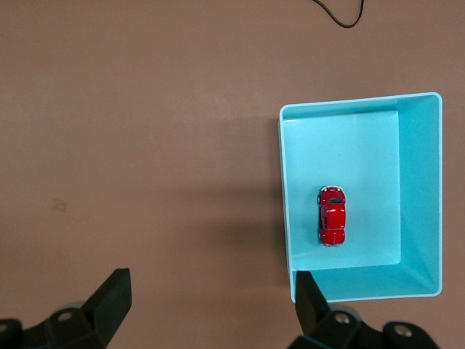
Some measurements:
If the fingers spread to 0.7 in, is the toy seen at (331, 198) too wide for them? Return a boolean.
true
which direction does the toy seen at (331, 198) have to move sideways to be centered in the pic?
left
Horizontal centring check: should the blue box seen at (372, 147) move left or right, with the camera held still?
left
